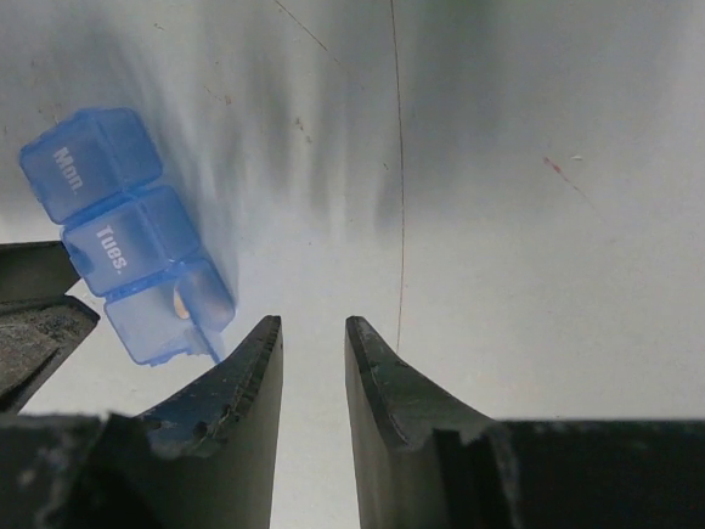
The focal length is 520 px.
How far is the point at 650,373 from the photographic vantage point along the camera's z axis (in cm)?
15.1

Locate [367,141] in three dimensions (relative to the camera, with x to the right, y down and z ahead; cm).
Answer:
(0.4, -3.5, 15.2)

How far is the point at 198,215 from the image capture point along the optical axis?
0.592 ft

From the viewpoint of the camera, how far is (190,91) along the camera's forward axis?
164 millimetres

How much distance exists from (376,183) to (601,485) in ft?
0.421

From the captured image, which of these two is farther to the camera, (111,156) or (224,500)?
(111,156)

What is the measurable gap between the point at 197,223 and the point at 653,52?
14.0 centimetres

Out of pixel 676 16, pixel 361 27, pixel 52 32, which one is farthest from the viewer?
pixel 52 32

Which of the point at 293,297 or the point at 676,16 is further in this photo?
the point at 293,297

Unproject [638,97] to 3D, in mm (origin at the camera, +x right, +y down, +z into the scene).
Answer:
(67, -39, 127)

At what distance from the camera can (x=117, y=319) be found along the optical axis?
0.177 metres

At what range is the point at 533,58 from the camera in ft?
0.429

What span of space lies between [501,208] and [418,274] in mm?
32

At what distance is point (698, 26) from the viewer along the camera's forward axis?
0.389ft

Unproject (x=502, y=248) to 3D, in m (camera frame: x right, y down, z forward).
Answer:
(0.042, -0.004, 0.151)

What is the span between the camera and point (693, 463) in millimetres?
34

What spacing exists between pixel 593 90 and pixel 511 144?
0.022 metres

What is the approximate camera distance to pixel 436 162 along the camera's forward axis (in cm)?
14.8

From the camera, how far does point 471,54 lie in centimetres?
13.4

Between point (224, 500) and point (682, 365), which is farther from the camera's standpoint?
point (682, 365)

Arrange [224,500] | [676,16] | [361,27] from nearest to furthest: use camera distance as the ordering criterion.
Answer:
1. [224,500]
2. [676,16]
3. [361,27]

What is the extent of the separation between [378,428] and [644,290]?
0.096 m

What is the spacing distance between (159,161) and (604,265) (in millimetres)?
141
